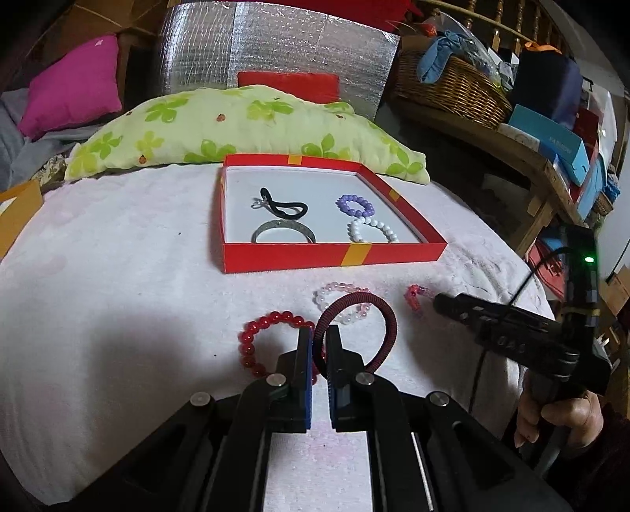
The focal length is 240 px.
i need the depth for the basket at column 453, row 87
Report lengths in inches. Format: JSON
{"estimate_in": 20.6}
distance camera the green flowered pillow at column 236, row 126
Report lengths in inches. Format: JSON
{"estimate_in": 15.2}
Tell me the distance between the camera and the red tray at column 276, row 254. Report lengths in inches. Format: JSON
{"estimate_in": 8.1}
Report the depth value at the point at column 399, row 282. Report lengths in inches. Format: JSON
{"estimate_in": 9.7}
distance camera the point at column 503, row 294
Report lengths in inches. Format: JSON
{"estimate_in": 10.4}
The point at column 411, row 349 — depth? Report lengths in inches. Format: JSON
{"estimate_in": 7.3}
